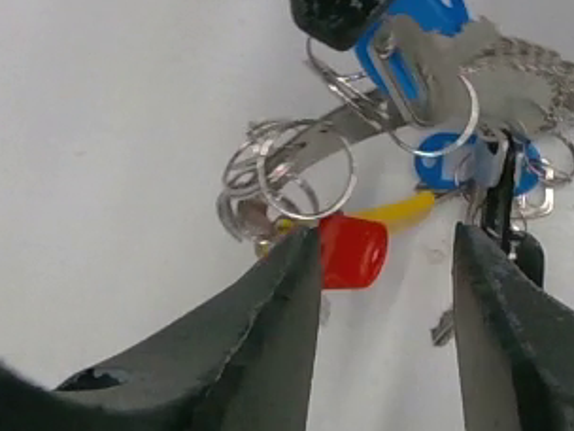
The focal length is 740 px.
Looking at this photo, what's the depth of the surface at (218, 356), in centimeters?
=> The surface at (218, 356) sits about 8.6 cm away.
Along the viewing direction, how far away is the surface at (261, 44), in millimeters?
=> It's 321 mm away.
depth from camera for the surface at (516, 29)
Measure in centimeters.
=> 27.9 cm from the camera.
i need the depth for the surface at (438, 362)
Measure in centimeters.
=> Around 27.7 cm.
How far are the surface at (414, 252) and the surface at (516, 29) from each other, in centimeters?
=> About 9.7 cm apart.
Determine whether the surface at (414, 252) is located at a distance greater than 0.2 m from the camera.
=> Yep.
